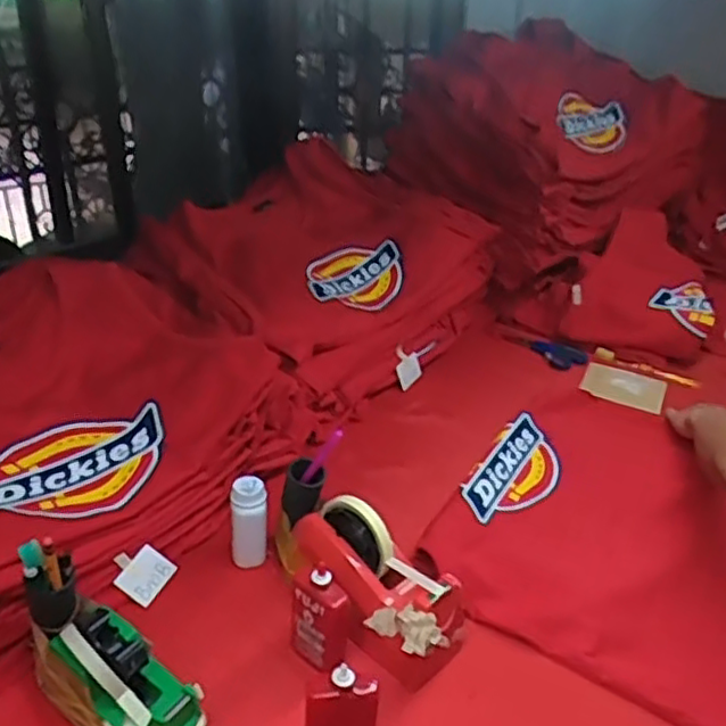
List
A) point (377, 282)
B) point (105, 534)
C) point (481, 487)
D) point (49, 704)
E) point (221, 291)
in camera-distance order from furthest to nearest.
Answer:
1. point (377, 282)
2. point (221, 291)
3. point (481, 487)
4. point (105, 534)
5. point (49, 704)

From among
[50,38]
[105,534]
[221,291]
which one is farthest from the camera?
[50,38]

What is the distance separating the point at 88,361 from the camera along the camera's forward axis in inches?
34.46

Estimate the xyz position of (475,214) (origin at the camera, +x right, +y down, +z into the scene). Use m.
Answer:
(0.183, -0.242, 1.204)

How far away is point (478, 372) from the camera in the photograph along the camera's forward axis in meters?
1.185

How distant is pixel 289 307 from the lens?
0.986m

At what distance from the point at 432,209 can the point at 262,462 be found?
562 mm

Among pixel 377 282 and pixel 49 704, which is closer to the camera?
pixel 49 704

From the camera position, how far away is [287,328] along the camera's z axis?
3.137 ft

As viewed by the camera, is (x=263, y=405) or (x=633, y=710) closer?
(x=633, y=710)

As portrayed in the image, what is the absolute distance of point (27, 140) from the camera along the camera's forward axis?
1521 millimetres

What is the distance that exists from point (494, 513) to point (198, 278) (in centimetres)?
51.7

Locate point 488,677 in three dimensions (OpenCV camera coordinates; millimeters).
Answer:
(120, 300, 699)

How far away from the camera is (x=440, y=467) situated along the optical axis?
3.283 feet

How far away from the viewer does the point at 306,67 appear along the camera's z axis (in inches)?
97.61

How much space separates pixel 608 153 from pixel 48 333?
92.0 centimetres

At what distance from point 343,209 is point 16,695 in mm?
834

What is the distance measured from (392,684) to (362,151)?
2.286 meters

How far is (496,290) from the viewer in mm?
1277

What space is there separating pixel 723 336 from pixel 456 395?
1.874 ft

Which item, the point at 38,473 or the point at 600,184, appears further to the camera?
the point at 600,184

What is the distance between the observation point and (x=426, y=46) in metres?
1.897

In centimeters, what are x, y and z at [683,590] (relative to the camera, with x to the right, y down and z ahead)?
(34.5, 24.5, 78.9)
